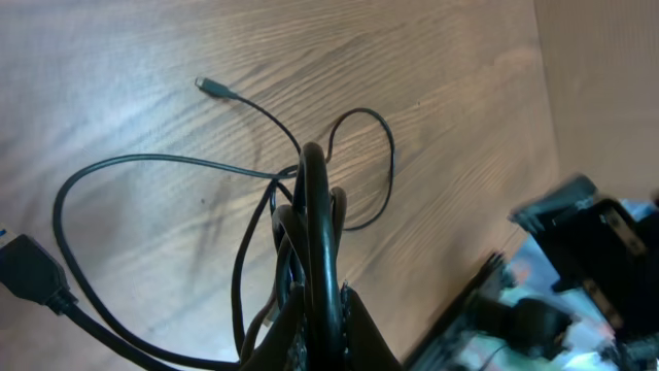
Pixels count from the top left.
**Question:** Tell me which of the surface at 39,85 and the surface at 182,208 sits nearer to the lens.
**Answer:** The surface at 39,85

**Question:** Tell me which of the surface at 463,216 and the surface at 624,146 sits nearer to the lens.
**Answer:** The surface at 463,216

**Question:** Tell me which of the surface at 419,42 and the surface at 491,271 sits nearer to the lens.
**Answer:** The surface at 419,42

**Question:** How far does the surface at 454,137 lie from the point of view of this shot? I need it in metres.
**Answer:** 0.606 metres

**Question:** Estimate, in the real 3D scene, the distance from the surface at 624,146 to the surface at 39,85. I need it in metres.
**Answer:** 1.078 metres

